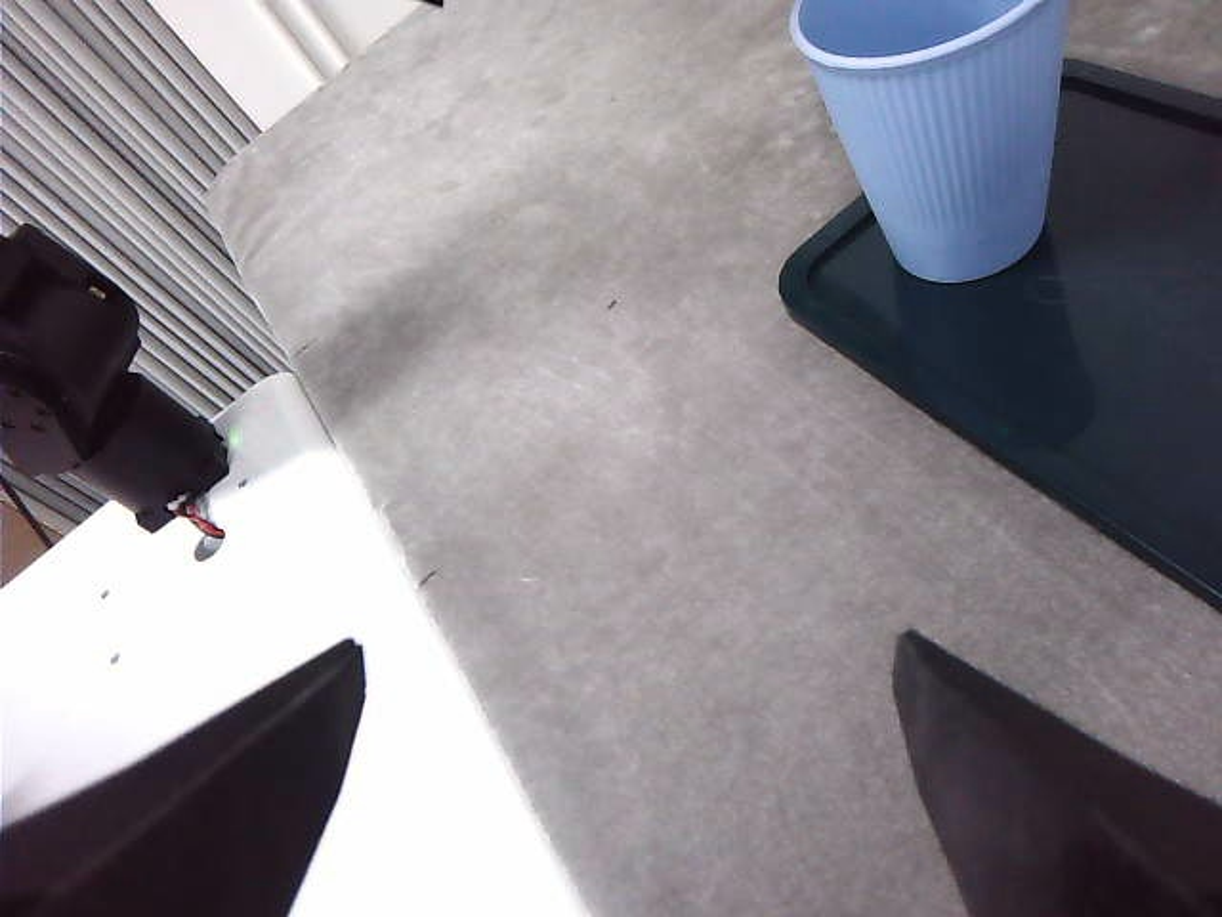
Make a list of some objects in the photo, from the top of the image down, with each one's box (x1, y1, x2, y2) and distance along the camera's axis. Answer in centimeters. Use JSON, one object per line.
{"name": "blue plastic cup", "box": [790, 0, 1067, 283], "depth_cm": 26.1}
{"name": "gray cloth", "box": [210, 0, 1222, 917], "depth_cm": 47.3}
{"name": "black tray", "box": [779, 61, 1222, 608], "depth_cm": 28.7}

